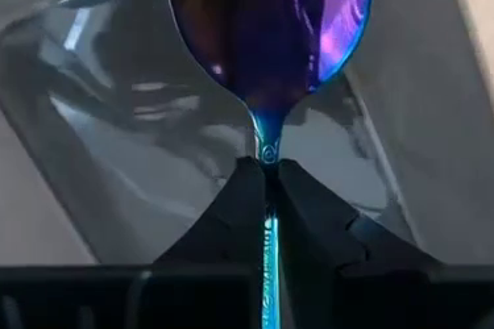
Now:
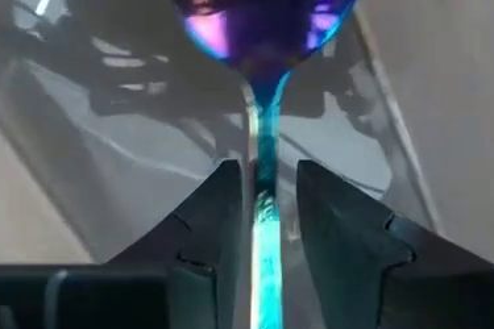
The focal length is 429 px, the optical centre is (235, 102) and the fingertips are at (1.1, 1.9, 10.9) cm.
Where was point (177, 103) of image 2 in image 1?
[185, 132]
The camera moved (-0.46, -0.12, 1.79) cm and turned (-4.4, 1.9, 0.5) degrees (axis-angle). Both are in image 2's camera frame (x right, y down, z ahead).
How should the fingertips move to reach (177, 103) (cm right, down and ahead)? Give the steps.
Match in image 1: (185, 132)
Lens distortion: small
Without the rotation = (185, 132) rotated by (4.4, -1.9, -0.5) degrees = (171, 100)
Parallax in x = 171 - 177 = -6 px, too small to triangulate
Depth ≈ 14.9 cm
Right of the camera = (x - centre x) * depth / focal length = (177 - 235) * 14.9 / 429 = -2.0 cm
Down from the camera = (y - centre y) * depth / focal length = (103 - 102) * 14.9 / 429 = 0.0 cm
Offset = (right, down, depth) - fingertips = (-2.0, 0.0, 14.9) - (1.1, 1.9, 10.9) = (-3.1, -1.9, 4.0) cm
Between the fingers? no
